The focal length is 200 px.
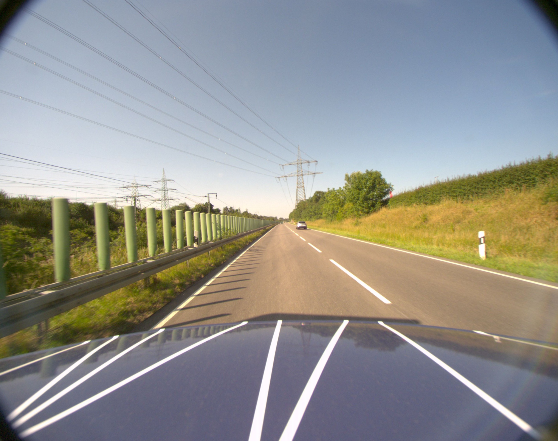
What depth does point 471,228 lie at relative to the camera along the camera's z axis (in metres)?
11.1

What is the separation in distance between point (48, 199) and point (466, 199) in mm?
57985

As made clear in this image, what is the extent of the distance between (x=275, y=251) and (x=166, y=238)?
20.1 feet

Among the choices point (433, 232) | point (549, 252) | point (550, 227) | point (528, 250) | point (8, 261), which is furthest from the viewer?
point (433, 232)

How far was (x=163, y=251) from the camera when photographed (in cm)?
535

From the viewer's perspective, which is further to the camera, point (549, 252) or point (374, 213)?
point (374, 213)

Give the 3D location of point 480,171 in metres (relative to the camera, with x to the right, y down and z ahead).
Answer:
(15.25, -3.85, 14.89)

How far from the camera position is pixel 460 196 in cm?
1544

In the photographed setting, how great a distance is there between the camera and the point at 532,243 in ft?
22.6

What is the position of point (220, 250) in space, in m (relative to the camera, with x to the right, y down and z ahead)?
(-3.07, 1.44, 10.06)

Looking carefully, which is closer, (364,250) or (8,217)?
(364,250)

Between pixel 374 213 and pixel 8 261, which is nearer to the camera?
pixel 8 261

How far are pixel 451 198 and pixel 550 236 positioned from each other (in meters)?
10.2

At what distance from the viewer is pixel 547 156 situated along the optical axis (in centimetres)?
1086

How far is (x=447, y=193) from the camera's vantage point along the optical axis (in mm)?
16698

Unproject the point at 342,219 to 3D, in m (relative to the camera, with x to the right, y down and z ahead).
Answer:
(10.93, -0.50, 34.50)

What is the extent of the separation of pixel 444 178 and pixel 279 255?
18.9 meters

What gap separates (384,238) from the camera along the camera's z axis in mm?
15102

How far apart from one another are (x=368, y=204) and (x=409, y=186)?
5.61 metres

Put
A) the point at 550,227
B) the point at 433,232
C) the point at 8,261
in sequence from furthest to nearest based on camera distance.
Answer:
1. the point at 433,232
2. the point at 550,227
3. the point at 8,261

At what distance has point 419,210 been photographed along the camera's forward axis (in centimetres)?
1751

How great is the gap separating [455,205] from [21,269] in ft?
67.4

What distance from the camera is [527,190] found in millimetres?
11372
